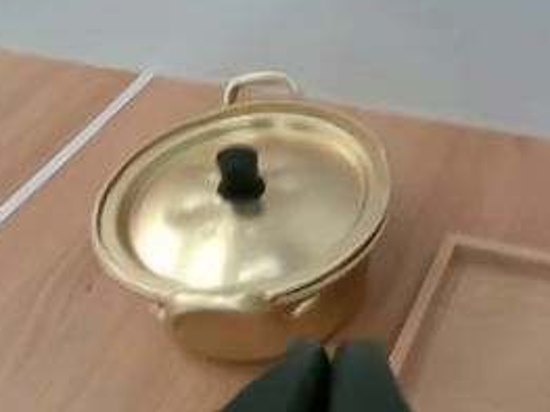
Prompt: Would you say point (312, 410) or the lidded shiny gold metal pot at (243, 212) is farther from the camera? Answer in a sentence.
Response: From the camera's viewpoint, the farther of point (312, 410) and the lidded shiny gold metal pot at (243, 212) is the lidded shiny gold metal pot at (243, 212).

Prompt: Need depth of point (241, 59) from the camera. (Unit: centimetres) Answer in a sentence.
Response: The depth at point (241, 59) is 68.5cm.

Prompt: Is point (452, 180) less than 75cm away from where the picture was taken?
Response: Yes

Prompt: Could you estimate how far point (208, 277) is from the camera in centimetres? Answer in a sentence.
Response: Point (208, 277) has a depth from the camera of 43.6cm.

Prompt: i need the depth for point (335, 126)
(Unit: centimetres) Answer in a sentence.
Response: Point (335, 126) has a depth from the camera of 50.8cm.

